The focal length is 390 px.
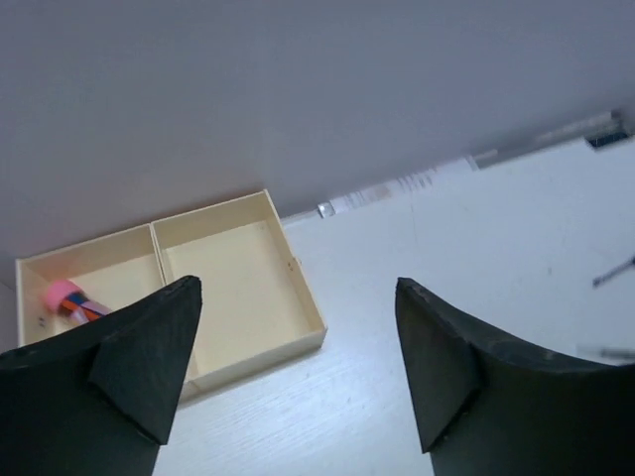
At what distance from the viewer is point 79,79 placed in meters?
0.346

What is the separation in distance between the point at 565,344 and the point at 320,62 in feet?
1.642

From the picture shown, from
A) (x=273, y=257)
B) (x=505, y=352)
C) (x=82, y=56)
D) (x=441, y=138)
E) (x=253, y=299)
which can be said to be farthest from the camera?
(x=441, y=138)

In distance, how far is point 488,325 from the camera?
0.305 feet

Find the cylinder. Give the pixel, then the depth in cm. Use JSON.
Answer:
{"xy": [65, 296], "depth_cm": 50.7}

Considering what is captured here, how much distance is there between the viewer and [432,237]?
2.056 feet

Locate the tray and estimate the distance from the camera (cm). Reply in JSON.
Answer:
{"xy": [264, 355], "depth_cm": 46.4}

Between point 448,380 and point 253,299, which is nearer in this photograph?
point 448,380

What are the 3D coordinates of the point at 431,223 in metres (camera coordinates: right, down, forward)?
(0.199, -0.030, 0.641)

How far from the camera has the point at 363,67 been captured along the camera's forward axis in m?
0.462

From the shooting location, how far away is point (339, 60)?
440mm

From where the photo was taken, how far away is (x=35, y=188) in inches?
16.57

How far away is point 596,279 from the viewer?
59.9 centimetres

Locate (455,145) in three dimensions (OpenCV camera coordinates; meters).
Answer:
(0.258, -0.170, 0.685)

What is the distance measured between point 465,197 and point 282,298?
1.201ft

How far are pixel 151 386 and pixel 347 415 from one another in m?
0.426

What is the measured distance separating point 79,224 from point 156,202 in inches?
3.82

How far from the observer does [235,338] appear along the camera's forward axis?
0.526 metres

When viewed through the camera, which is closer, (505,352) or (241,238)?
(505,352)
